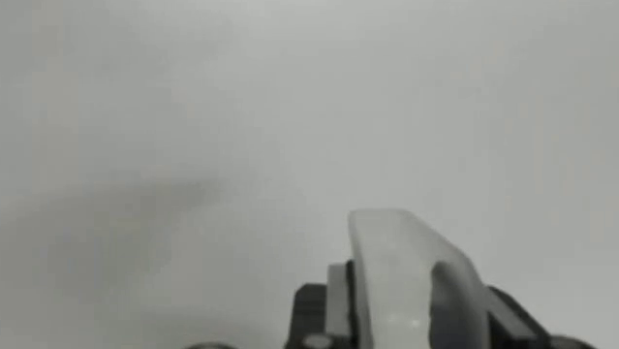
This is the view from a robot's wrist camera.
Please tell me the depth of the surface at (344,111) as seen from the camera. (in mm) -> 261 mm
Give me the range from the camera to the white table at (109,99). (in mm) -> 233 mm
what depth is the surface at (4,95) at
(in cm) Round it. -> 22 cm
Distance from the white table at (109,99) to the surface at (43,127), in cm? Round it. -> 2 cm
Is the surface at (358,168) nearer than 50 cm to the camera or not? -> yes
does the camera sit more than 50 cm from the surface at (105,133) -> no
